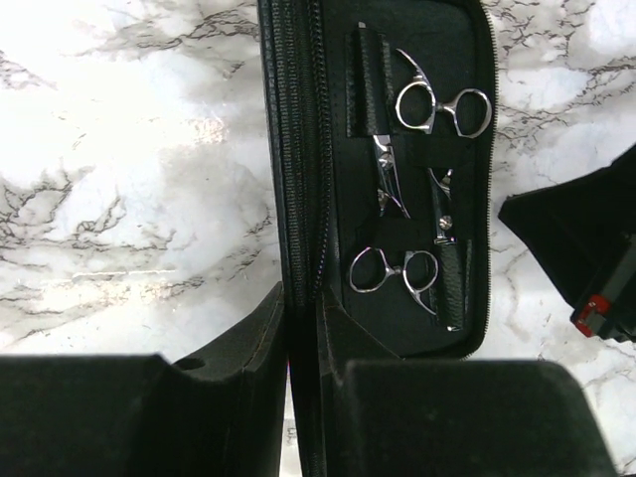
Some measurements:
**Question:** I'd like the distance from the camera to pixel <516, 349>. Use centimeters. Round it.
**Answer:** 27 centimeters

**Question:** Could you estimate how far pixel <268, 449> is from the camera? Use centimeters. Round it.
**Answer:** 9 centimeters

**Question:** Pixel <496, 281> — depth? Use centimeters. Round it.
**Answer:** 26 centimeters

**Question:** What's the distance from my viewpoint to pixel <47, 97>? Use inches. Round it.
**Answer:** 7 inches

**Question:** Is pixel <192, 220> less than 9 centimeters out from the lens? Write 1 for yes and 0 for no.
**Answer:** 0

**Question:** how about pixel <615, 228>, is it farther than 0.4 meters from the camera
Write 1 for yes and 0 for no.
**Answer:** 0

